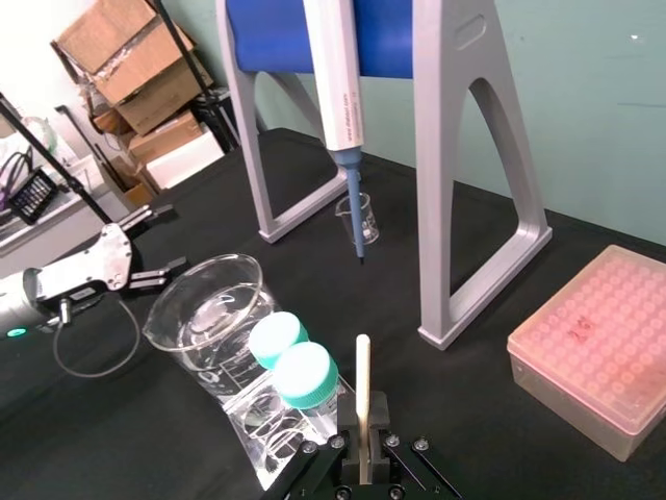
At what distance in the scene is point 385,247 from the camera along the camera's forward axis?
46.5 centimetres

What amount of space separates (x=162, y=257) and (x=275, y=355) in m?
0.446

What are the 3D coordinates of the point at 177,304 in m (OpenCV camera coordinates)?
(-0.129, 0.039, 0.329)

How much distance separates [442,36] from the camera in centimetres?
22.1

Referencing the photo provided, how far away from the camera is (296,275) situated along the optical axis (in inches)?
18.86

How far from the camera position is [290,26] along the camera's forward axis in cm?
33.6

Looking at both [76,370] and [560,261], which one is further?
[76,370]

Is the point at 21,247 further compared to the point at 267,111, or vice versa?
the point at 267,111

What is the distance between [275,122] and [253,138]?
4.110ft

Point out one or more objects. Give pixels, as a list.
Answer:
- thermometer (363, 386)

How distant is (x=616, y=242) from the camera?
0.365 metres

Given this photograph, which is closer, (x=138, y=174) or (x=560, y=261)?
(x=560, y=261)

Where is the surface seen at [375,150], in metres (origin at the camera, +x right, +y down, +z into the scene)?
(0.106, -0.296, 1.145)

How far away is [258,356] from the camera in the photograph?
245 mm

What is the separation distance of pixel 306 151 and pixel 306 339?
21.12 inches

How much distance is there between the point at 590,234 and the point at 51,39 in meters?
2.658

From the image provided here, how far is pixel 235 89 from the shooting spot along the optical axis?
1.459 ft

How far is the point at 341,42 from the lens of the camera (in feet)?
0.869
